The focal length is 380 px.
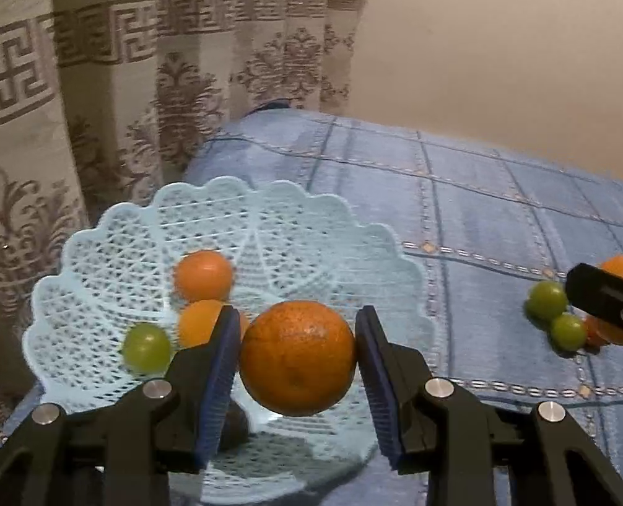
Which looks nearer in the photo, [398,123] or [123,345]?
[123,345]

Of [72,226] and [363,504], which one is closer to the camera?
[363,504]

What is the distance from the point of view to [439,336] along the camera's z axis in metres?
0.250

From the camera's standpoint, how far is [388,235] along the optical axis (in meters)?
0.235

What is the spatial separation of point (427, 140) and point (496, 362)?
37.3 centimetres

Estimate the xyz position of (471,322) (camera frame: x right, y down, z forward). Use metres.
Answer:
(0.118, 0.052, 0.262)

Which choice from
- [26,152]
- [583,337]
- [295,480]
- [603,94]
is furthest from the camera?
[603,94]

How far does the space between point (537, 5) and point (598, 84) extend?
32.3 centimetres

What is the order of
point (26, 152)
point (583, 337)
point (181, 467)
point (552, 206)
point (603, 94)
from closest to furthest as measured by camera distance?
point (181, 467), point (26, 152), point (583, 337), point (552, 206), point (603, 94)

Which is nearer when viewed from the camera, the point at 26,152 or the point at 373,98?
the point at 26,152

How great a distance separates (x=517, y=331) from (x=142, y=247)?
0.282 meters

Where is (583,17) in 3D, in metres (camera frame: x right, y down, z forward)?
(0.841, -0.685, 0.765)

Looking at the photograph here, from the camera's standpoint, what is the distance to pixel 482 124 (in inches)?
42.19

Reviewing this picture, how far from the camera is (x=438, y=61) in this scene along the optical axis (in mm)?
993

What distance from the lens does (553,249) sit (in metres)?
0.338

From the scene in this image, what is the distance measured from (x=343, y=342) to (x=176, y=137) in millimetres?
391

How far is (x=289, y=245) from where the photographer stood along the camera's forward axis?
10.72 inches

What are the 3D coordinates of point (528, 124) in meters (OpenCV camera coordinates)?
(0.698, -0.392, 1.024)

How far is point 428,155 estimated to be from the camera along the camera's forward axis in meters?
0.467

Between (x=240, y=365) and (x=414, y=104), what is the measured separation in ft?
3.754

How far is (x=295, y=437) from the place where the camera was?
177 mm

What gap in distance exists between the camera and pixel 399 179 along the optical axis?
1.309 ft

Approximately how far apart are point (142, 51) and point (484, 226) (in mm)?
344
